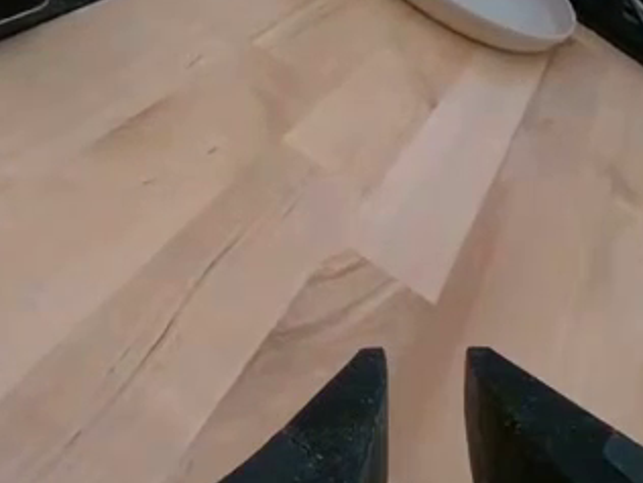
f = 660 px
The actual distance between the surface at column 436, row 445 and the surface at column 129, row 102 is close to 17.2 cm.
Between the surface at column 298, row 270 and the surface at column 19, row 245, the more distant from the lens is the surface at column 298, row 270.
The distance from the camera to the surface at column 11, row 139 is 22.7 cm.
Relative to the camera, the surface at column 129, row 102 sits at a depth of 26.2 cm.
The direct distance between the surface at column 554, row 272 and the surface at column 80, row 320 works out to 20.7 cm.
